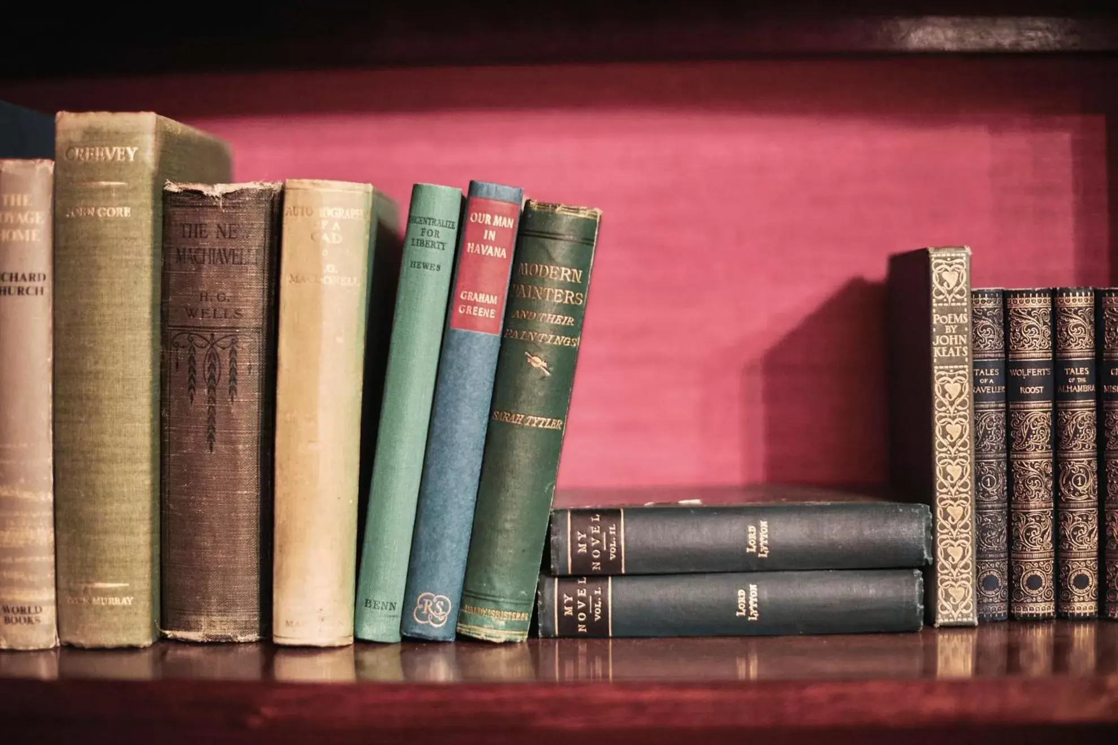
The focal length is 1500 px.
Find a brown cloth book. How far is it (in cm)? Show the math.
Position in the image: (112, 362)
Edges: (99, 643), (125, 116)
Size in the image = √((125 - 99)² + (643 - 116)²) = 528 px
True size ≈ 21.7 cm
Depth = focal length × true size / size in the image = 1500 × 21.7 / 528 = 61.6 cm
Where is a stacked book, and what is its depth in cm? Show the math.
Position in the image: (738, 568)
Edges: (540, 578), (929, 557)
Size in the image = √((929 - 540)² + (578 - 557)²) = 390 px
True size ≈ 16.6 cm
Depth = focal length × true size / size in the image = 1500 × 16.6 / 390 = 63.8 cm
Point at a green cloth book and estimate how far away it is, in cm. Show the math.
Position in the image: (405, 408)
Edges: (375, 639), (439, 187)
Size in the image = √((439 - 375)² + (639 - 187)²) = 457 px
True size ≈ 19.2 cm
Depth = focal length × true size / size in the image = 1500 × 19.2 / 457 = 63.0 cm
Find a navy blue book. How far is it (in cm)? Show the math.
Position in the image: (461, 412)
Edges: (424, 637), (494, 184)
Size in the image = √((494 - 424)² + (637 - 184)²) = 458 px
True size ≈ 19.2 cm
Depth = focal length × true size / size in the image = 1500 × 19.2 / 458 = 62.9 cm
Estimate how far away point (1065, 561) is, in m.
0.658
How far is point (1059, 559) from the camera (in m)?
0.660
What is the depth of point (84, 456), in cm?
61.6
